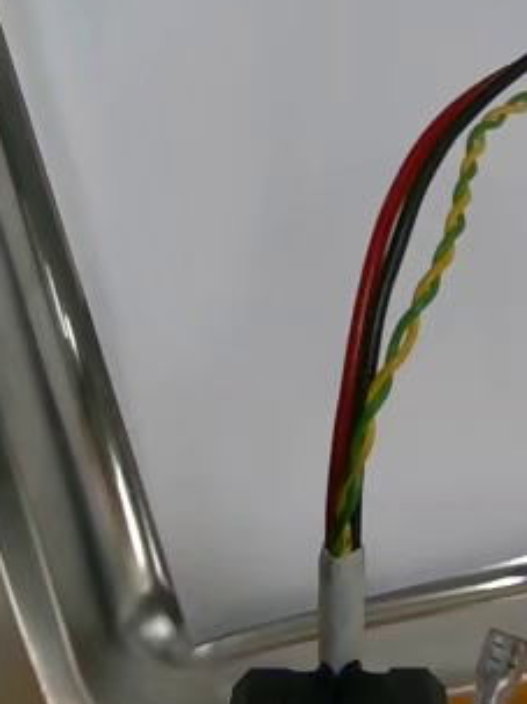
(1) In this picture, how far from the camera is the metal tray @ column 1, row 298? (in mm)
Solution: 217 millimeters.
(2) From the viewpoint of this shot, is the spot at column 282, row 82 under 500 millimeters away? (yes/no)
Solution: Yes.
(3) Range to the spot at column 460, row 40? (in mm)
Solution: 210 millimeters.
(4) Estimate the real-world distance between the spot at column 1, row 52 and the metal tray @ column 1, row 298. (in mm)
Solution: 57 millimeters.
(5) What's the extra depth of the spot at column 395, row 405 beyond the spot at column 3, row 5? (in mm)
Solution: 33 millimeters.
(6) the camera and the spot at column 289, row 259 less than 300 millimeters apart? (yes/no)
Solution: Yes.
